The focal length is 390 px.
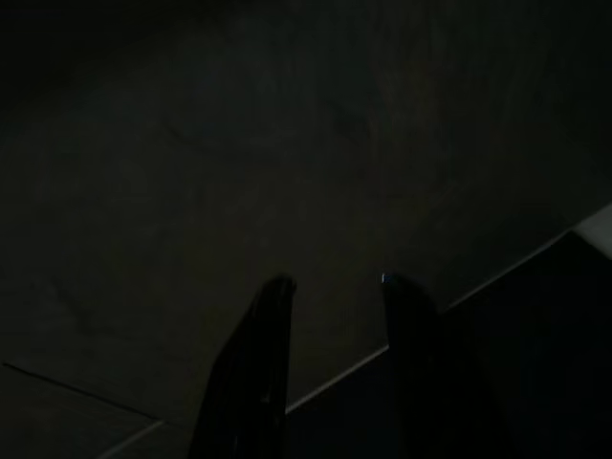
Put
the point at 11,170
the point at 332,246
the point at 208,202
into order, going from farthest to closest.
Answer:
the point at 332,246 → the point at 208,202 → the point at 11,170

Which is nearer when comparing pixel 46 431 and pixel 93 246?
pixel 93 246

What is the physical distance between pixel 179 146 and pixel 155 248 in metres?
0.089

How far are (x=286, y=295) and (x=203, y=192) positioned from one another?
0.673 ft

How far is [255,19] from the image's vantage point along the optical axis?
0.223 m

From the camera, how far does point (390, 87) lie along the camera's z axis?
0.304 m

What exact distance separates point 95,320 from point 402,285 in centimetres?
30.9

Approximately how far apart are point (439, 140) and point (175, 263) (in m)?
0.261

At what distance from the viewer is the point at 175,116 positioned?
23.9 centimetres

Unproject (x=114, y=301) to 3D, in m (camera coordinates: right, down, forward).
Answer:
(-0.162, 0.059, 0.315)

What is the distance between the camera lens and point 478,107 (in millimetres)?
361

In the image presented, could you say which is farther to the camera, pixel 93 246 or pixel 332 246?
pixel 332 246

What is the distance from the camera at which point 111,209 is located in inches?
10.29

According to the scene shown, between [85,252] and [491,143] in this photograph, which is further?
[491,143]

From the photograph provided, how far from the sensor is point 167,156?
0.254m

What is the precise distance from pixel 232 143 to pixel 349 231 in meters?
0.161

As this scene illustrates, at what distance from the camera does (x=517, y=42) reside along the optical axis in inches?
12.94

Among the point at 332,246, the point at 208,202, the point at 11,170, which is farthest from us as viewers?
the point at 332,246

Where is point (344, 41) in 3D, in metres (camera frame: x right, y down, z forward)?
(0.022, -0.127, 0.259)

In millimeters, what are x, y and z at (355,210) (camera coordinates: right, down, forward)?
(42, -18, 371)

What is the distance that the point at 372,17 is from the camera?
10.11 inches

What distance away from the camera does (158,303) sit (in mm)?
338

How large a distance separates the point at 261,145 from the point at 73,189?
0.414ft
